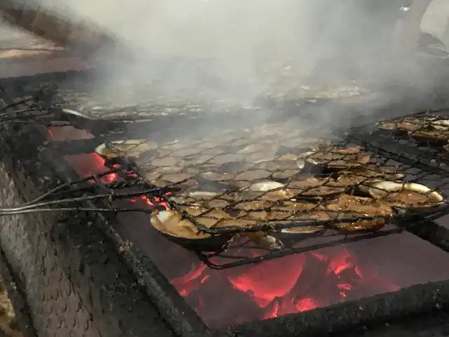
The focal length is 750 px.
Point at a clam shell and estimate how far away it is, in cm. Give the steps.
Pixel: (401, 194)
Opposite edges: (358, 187), (443, 200)
Span in pixels = sqrt((443 - 358)^2 + (200 - 187)^2) = 86 px
Physical span: about 10.0 cm
Distance = focal length * physical span / span in pixels = 750 * 10.0 / 86 = 87.2 cm
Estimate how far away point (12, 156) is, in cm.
99.2
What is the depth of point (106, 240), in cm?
80.3
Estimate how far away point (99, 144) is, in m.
1.05
